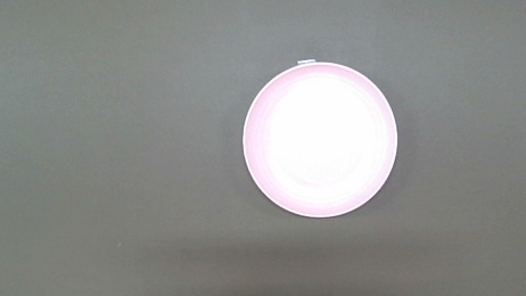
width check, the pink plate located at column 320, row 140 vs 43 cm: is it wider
no

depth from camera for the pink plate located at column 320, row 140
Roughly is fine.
about 0.59 m

